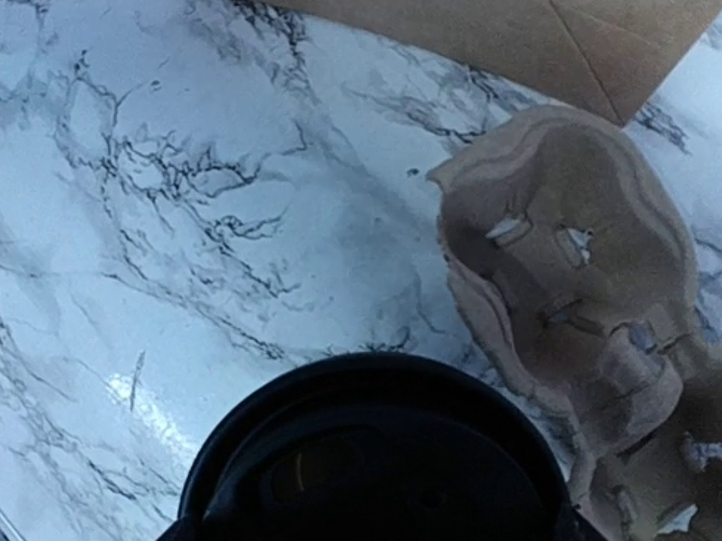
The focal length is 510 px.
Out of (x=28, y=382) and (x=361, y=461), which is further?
(x=28, y=382)

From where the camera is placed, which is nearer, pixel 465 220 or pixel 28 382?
pixel 465 220

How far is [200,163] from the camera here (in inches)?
9.25

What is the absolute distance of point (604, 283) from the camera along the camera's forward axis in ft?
0.672

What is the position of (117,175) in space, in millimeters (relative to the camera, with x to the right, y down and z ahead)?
(-124, -49, 238)

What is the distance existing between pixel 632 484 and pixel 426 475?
15.5 centimetres

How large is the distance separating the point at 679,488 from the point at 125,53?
1.189 ft

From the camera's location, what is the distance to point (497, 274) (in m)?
0.211

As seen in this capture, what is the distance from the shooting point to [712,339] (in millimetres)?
203

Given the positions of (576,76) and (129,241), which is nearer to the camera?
(576,76)

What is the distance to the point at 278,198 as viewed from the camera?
229 millimetres

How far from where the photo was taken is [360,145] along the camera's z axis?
9.08 inches

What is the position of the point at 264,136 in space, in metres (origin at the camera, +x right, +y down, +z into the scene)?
(-0.046, -0.064, 0.235)

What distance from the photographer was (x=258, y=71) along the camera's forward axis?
0.242m

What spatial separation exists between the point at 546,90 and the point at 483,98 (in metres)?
0.032

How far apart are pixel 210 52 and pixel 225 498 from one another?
0.229 metres

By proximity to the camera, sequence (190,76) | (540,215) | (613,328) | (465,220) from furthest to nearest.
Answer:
(190,76), (540,215), (465,220), (613,328)

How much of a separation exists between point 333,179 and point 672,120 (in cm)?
17.8

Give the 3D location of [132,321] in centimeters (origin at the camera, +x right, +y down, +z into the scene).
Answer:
(-10.8, 2.3, 22.3)

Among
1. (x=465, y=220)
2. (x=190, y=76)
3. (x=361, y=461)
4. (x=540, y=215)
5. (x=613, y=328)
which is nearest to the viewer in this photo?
(x=361, y=461)

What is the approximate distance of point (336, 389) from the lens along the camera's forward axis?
9.9 centimetres

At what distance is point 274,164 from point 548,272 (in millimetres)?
133

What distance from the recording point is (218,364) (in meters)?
0.217
